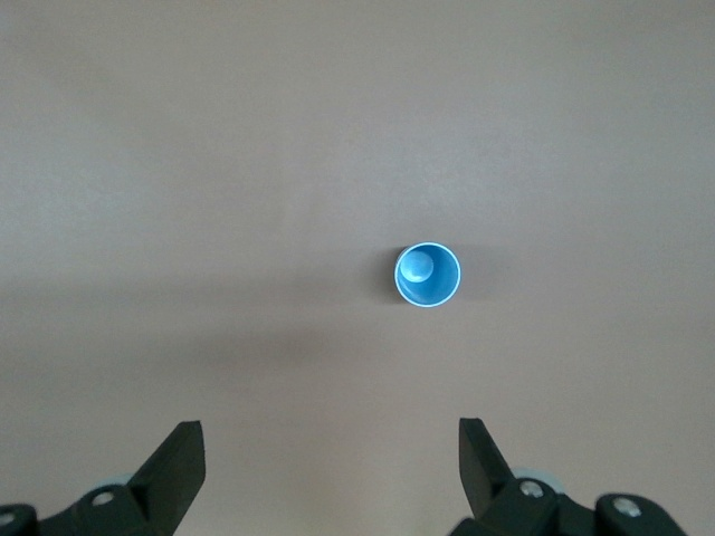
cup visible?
Yep
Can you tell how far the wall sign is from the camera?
Not visible
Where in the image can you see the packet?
Not in frame
